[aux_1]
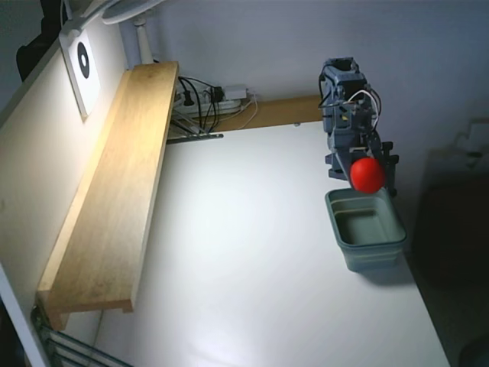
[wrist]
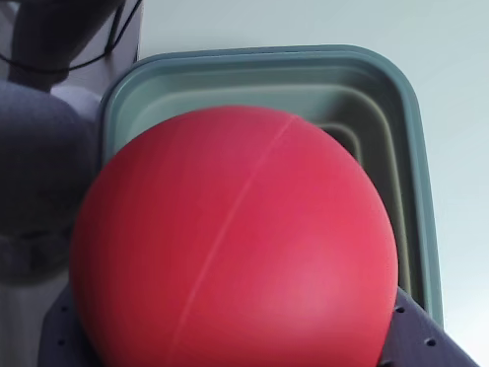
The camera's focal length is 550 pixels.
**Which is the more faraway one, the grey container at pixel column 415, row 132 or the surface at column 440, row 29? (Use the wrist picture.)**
The surface at column 440, row 29.

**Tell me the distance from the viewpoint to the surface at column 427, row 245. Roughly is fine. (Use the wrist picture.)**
19 cm.

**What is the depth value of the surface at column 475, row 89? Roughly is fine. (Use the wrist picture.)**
28 cm.

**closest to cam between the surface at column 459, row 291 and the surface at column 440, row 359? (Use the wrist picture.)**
The surface at column 440, row 359.

